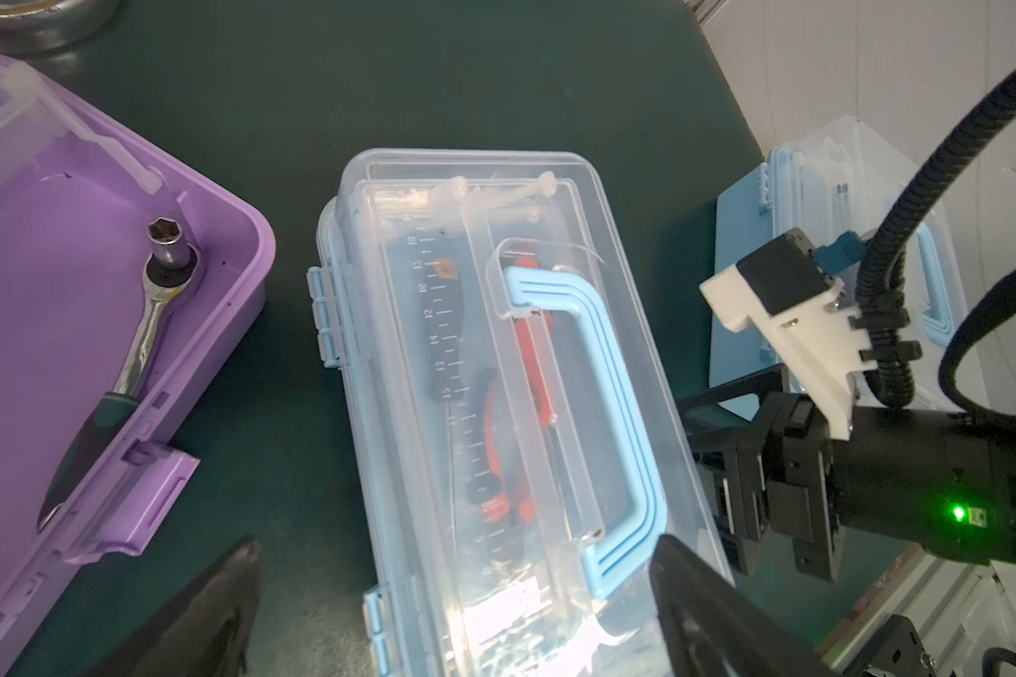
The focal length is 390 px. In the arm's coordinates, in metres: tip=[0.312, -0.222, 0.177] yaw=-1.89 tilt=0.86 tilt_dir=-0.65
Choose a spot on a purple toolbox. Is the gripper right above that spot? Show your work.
Purple toolbox: pixel (20, 334)
Where the gripper would land: (362, 516)
Offset right in the image ≈ -0.184 m
Offset up in the image ≈ 0.088 m
Image right, in the arm's axes = (cos(yaw), sin(yaw)) = (cos(-1.89), sin(-1.89)) = (-0.314, -0.949)
Image up, in the arm's axes = (-sin(yaw), cos(yaw)) = (0.949, -0.314)
Move = offset right × image right + offset up × image up = -0.184 × (-0.314, -0.949) + 0.088 × (0.949, -0.314) = (0.141, 0.147) m
Goal = tip + move = (0.312, -0.222) + (0.141, 0.147) = (0.453, -0.075) m
Length of the move = √(0.141² + 0.147²) = 0.204 m
Lined up (within 0.02 m)? 0.204 ≥ 0.02, so no
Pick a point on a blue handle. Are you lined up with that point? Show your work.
Blue handle: pixel (624, 415)
Where the gripper would land: (362, 516)
Offset right in the image ≈ 0.110 m
Offset up in the image ≈ 0.049 m
Image right, in the arm's axes = (cos(yaw), sin(yaw)) = (cos(-1.89), sin(-1.89)) = (-0.314, -0.949)
Image up, in the arm's axes = (-sin(yaw), cos(yaw)) = (0.949, -0.314)
Move = offset right × image right + offset up × image up = 0.110 × (-0.314, -0.949) + 0.049 × (0.949, -0.314) = (0.012, -0.120) m
Goal = tip + move = (0.312, -0.222) + (0.012, -0.120) = (0.324, -0.342) m
Length of the move = √(0.012² + (-0.120)²) = 0.121 m
Lined up (within 0.02 m)? 0.121 ≥ 0.02, so no
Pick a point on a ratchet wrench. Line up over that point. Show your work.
Ratchet wrench: pixel (143, 342)
Where the gripper would land: (362, 516)
Offset right in the image ≈ -0.129 m
Offset up in the image ≈ 0.089 m
Image right, in the arm's axes = (cos(yaw), sin(yaw)) = (cos(-1.89), sin(-1.89)) = (-0.314, -0.949)
Image up, in the arm's axes = (-sin(yaw), cos(yaw)) = (0.949, -0.314)
Move = offset right × image right + offset up × image up = -0.129 × (-0.314, -0.949) + 0.089 × (0.949, -0.314) = (0.125, 0.094) m
Goal = tip + move = (0.312, -0.222) + (0.125, 0.094) = (0.437, -0.128) m
Length of the move = √(0.125² + 0.094²) = 0.156 m
Lined up already (within 0.02 m)? 0.156 ≥ 0.02, so no
